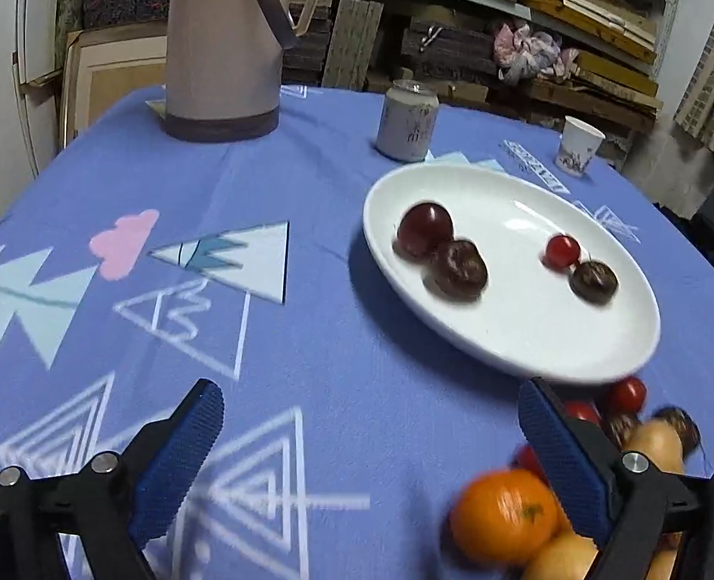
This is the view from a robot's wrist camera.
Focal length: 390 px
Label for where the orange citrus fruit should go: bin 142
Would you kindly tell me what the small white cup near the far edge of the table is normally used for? It is normally used for holding a drink.
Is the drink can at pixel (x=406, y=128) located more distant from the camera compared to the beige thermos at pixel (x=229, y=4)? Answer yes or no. Yes.
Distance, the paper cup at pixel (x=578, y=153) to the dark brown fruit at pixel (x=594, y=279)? Approximately 35.0 centimetres.
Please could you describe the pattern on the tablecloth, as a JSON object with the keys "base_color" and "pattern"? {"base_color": "blue", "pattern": "white and pale triangular tree shapes with a pink cloud-like shape"}
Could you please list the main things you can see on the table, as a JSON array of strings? ["white plate", "dark round fruits", "small red fruits", "orange citrus fruit", "can", "paper cup", "large beige container with a handle", "patterned tablecloth"]
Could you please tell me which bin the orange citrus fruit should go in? The orange citrus fruit should go in bin 142.
